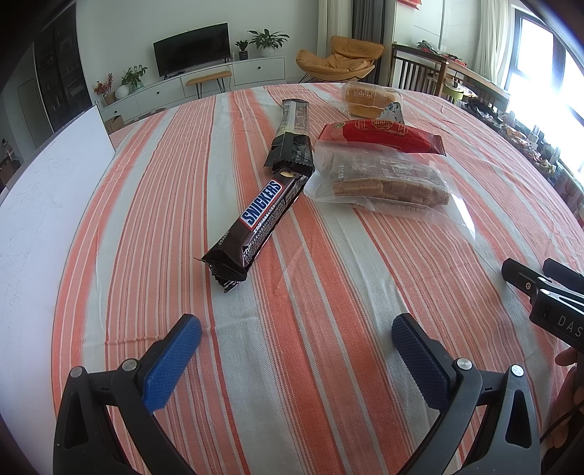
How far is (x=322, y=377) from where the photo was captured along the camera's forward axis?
3.75 inches

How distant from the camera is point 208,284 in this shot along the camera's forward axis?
0.125 metres

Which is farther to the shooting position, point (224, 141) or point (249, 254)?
point (224, 141)

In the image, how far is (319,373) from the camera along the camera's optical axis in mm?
96

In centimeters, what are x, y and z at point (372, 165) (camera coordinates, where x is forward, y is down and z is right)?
(15.8, -6.6, 6.0)

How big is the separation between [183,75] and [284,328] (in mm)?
2778

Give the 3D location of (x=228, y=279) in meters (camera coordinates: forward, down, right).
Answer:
(0.117, 0.015, -0.036)

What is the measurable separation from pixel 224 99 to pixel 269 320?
0.433 metres

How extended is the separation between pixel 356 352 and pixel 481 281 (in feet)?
0.363

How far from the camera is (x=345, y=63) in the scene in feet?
4.603

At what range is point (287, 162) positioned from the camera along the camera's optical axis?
0.561ft

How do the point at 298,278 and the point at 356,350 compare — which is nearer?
the point at 356,350

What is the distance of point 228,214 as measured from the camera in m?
0.159

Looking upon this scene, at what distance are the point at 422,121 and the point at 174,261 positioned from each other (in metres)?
0.415

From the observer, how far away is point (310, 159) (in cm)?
18.4

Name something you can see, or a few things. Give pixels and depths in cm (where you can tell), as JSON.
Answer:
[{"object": "orange-and-white striped tablecloth", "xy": [329, 292], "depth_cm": 12.2}, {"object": "dark wrapped bar", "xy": [294, 139], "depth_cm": 19.9}, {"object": "white board", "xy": [44, 205]}, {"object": "red packet", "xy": [380, 137], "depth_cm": 19.4}]

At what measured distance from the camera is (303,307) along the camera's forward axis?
0.117 m

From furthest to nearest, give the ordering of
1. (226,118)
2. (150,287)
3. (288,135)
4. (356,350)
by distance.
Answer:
(226,118) → (288,135) → (150,287) → (356,350)
